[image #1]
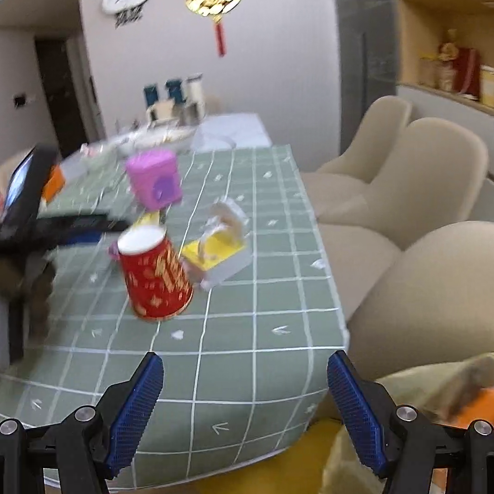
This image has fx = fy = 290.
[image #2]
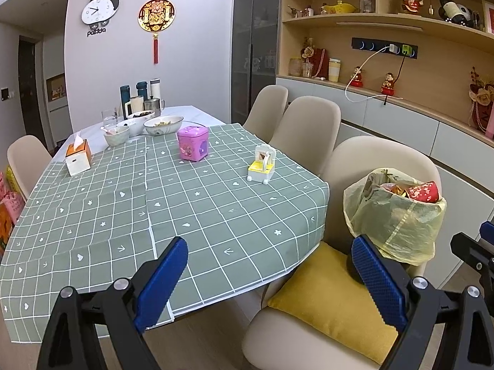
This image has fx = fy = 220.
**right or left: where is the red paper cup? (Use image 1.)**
left

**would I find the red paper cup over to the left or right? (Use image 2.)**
right

